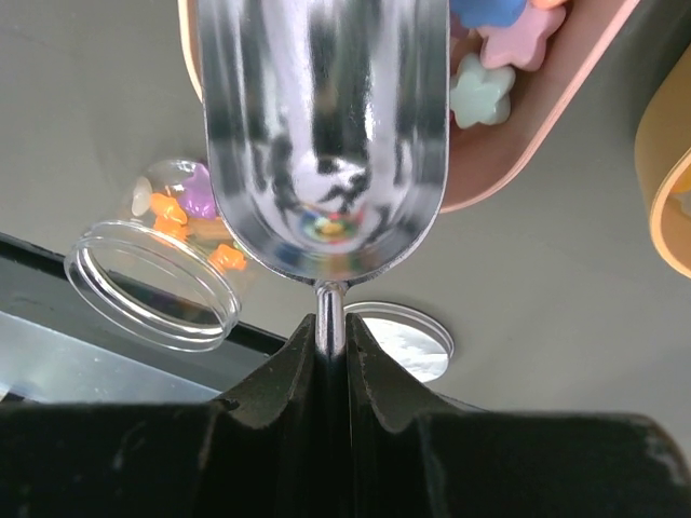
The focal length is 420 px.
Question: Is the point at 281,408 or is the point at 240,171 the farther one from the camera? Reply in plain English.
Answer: Between the point at 281,408 and the point at 240,171, the object deeper in the scene is the point at 240,171.

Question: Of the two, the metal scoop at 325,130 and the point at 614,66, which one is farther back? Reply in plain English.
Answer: Ranking the metal scoop at 325,130 and the point at 614,66 by depth, the farther comes out as the point at 614,66.

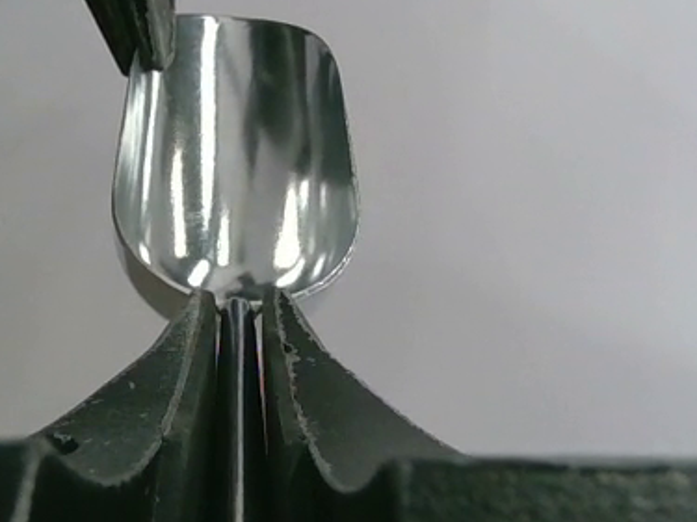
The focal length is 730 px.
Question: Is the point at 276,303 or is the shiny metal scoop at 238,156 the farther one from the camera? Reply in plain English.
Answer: Between the point at 276,303 and the shiny metal scoop at 238,156, the object deeper in the scene is the shiny metal scoop at 238,156.

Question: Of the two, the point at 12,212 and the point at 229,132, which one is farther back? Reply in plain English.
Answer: Ranking the point at 12,212 and the point at 229,132 by depth, the farther comes out as the point at 12,212.

